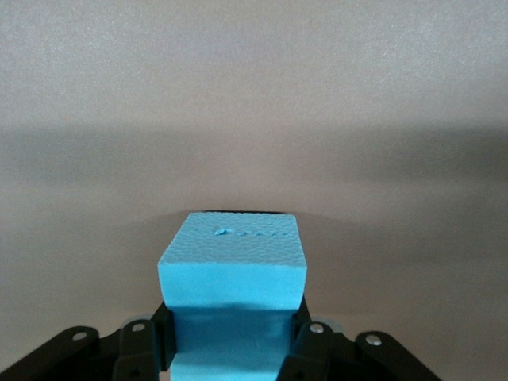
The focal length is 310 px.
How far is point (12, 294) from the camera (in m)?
0.203
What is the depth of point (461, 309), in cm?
20.0
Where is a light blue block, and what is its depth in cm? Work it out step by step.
Location: (233, 267)
Edges: (163, 296), (302, 296)
Size in the image = 302 − 163 = 139 px
Physical size ≈ 5.6 cm
Distance = focal length × physical size ÷ size in the image = 310 × 5.6 ÷ 139 = 12.5 cm
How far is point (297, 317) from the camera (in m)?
0.127
